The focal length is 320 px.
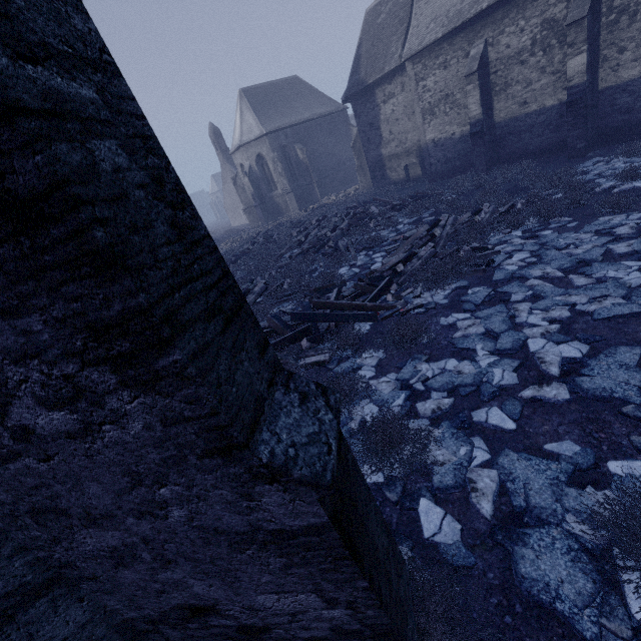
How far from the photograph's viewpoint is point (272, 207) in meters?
32.4

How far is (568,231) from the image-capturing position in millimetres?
7750

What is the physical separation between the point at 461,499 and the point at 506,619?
3.13 ft

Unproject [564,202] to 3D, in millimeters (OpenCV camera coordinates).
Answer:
(6783, -3273, 8914)

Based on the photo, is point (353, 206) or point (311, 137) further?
point (311, 137)

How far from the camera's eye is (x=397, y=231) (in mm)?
13312

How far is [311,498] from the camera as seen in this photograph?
4.66ft

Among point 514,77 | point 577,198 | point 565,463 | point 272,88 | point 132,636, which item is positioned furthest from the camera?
point 272,88

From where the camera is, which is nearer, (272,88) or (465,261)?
(465,261)

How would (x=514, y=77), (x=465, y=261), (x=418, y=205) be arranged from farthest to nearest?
(x=514, y=77)
(x=418, y=205)
(x=465, y=261)

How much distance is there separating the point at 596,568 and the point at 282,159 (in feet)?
111

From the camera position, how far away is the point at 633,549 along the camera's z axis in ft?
7.64

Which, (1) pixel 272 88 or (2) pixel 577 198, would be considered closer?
(2) pixel 577 198

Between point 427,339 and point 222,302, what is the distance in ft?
15.5

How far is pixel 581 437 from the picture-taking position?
3377 millimetres

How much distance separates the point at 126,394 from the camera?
124 centimetres

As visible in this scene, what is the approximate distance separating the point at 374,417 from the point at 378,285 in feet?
15.2

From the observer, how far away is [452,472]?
3432 mm

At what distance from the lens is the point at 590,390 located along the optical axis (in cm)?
372

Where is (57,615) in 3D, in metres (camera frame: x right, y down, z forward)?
(-1.57, 1.76, 1.91)

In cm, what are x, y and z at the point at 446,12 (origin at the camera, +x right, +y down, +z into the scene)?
(628, -1538, 1600)

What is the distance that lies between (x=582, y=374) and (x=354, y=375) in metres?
3.13

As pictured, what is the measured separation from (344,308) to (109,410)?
6393mm
